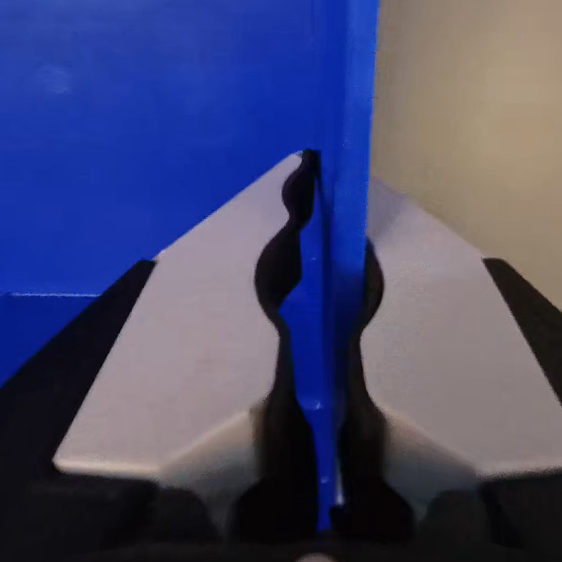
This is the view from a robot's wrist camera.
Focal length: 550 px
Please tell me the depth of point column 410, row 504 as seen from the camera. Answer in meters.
About 0.076 m

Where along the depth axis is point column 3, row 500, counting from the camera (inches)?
About 2.6 in

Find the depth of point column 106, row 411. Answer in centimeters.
About 7.5 cm

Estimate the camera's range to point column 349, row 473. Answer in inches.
About 4.2 in

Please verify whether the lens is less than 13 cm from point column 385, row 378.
Yes

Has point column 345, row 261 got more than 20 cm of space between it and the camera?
No

